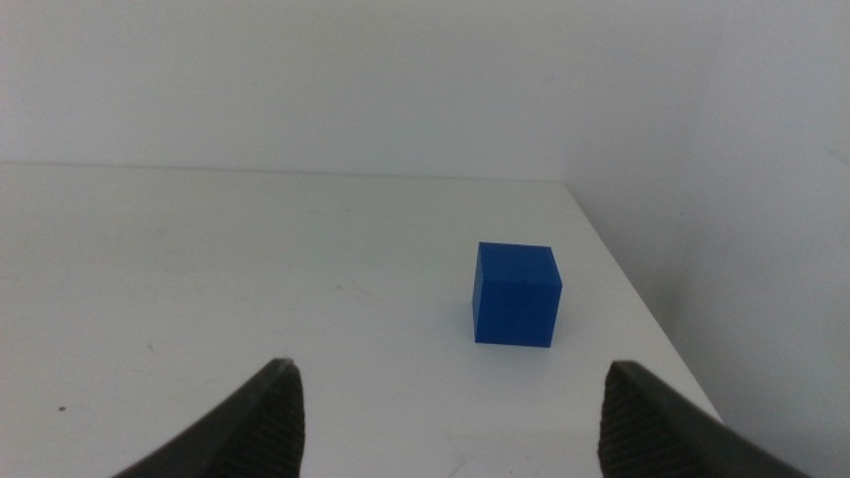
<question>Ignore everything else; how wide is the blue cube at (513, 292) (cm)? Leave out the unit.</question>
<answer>5.2</answer>
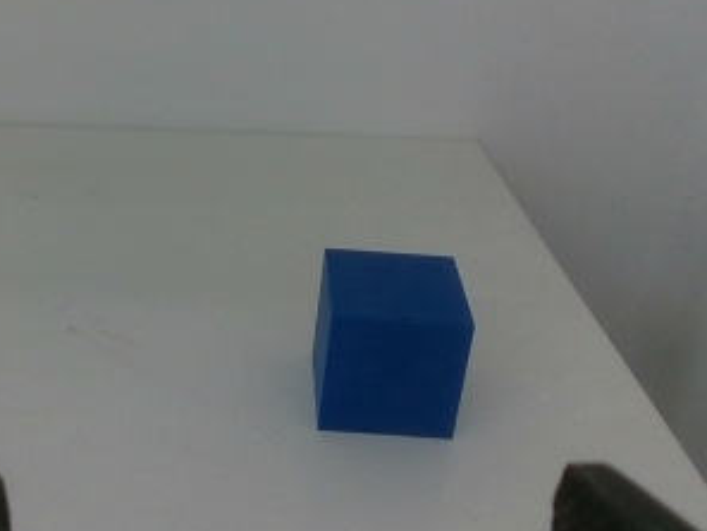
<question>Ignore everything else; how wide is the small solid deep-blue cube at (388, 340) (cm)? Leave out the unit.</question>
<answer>5.2</answer>
